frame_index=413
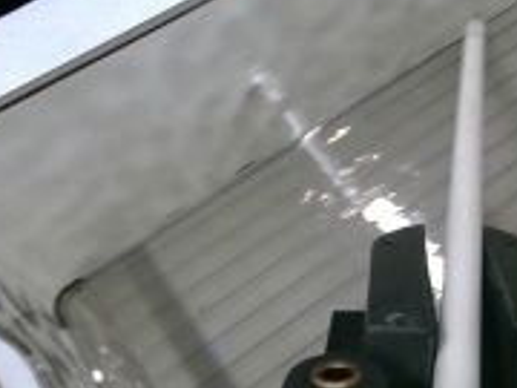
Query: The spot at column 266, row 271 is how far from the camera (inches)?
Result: ~8.3 inches
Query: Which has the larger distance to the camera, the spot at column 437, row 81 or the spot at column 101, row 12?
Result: the spot at column 101, row 12
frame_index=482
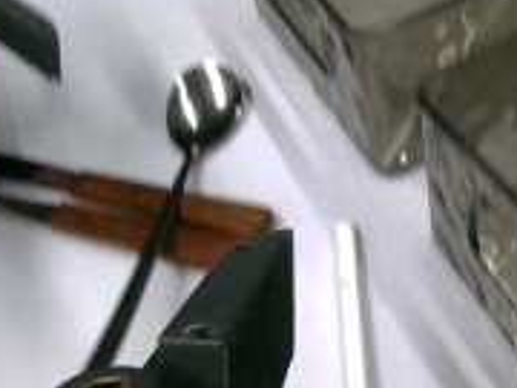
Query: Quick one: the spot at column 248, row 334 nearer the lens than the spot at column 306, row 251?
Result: yes
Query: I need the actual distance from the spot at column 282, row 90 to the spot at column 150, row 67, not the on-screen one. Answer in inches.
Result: ~3.1 inches
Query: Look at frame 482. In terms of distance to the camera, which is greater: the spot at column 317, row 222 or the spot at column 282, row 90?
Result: the spot at column 282, row 90
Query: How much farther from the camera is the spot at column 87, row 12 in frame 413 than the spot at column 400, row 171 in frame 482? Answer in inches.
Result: 1.7 inches
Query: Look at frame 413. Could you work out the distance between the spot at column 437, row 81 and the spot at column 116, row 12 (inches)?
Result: ~5.9 inches
